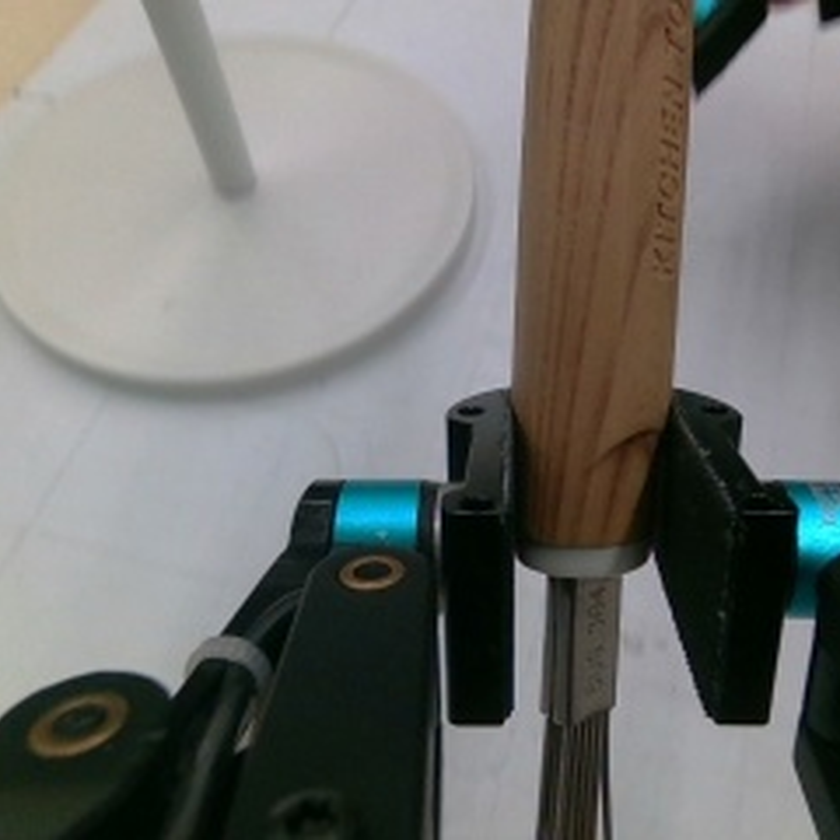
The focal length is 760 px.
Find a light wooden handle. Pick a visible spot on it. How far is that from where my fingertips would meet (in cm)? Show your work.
Where the fingertips would meet: at (579, 470), depth ≈ 11.4 cm
Light wooden handle: at (610, 43), depth ≈ 8.6 cm
Ahead = object depth - fingertip depth = 8.6 - 11.4 = -2.8 cm
Right of the fingertips ≈ 0.1 cm
Down from the fingertips ≈ -5.0 cm
Straight-line distance = √(ahead² + right² + down²) = √((-2.8)² + 0.1² + (-5.0)²) = 5.7 cm
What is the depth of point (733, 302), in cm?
33.0
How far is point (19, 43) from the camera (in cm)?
40.6
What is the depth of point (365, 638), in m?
0.062
